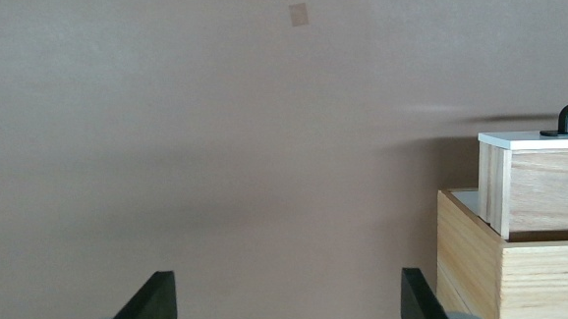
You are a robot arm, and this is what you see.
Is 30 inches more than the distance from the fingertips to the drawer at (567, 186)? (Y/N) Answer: Y.
